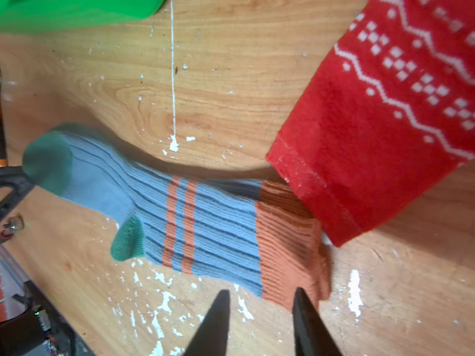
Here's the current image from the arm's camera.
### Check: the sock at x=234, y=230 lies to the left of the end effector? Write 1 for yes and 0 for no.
1

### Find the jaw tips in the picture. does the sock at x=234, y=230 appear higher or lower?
higher

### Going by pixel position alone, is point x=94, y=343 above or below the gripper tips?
below

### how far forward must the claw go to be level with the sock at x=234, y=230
about 58 mm

